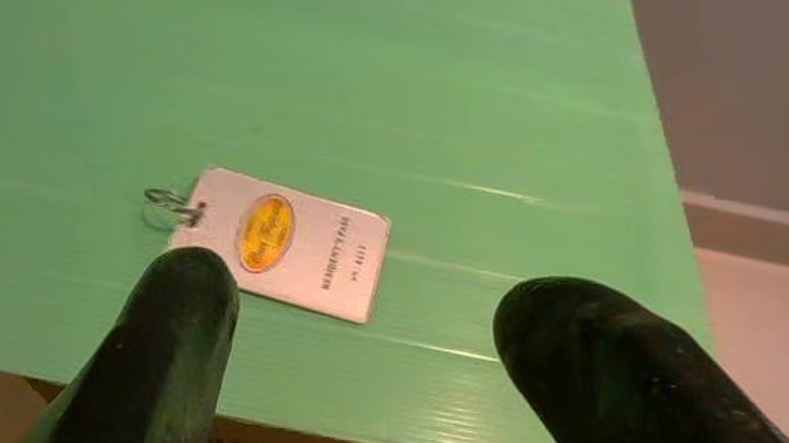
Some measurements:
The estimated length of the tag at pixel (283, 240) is 3 inches.
